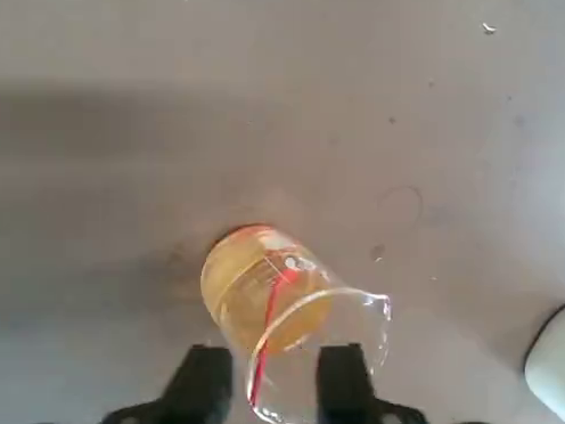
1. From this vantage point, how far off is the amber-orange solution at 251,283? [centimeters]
The camera is 22.3 cm from the amber-orange solution at 251,283.
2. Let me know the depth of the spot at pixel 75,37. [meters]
Maybe 0.207 m.
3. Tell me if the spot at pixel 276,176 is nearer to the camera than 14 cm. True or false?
false
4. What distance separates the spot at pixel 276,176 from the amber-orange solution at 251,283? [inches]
I get 3.0 in.
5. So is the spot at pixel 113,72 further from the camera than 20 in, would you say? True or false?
false
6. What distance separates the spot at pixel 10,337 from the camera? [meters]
Looks like 0.241 m.
